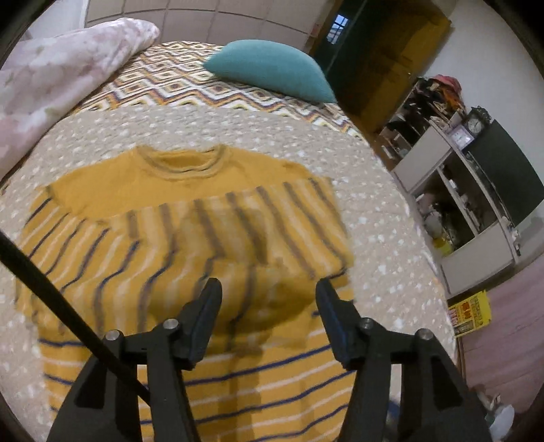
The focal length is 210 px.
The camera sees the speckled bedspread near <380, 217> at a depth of 35.8cm.
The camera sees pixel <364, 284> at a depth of 26.6cm.
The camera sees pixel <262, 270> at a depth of 17.7cm.
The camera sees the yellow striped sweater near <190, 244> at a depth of 19.7cm.
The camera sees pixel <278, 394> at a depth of 15.2cm.
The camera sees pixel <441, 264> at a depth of 112.6cm.
